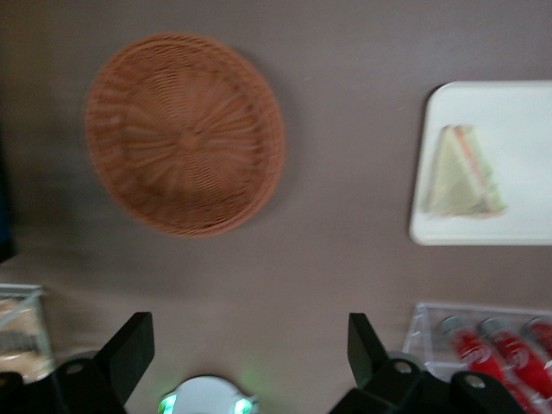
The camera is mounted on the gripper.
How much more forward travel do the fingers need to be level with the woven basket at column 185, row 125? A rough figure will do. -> ~38 centimeters.
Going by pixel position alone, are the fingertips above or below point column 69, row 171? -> Below.
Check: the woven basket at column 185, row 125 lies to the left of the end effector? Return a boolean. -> True
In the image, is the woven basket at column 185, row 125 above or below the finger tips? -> Above.
